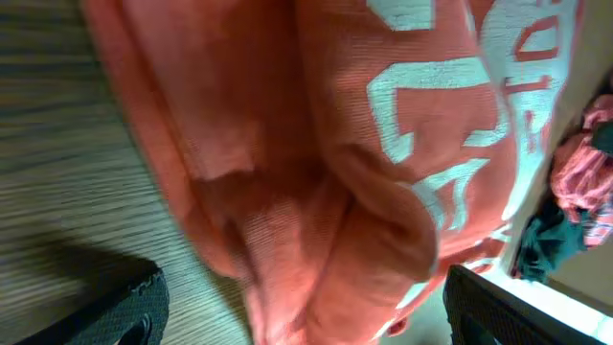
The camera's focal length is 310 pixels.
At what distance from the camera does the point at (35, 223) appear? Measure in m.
0.07m.
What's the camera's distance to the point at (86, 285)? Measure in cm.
8cm.
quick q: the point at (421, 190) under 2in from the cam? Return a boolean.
False
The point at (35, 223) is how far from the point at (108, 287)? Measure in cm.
3cm.
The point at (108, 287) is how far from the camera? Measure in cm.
9cm.
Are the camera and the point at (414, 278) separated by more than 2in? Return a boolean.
True
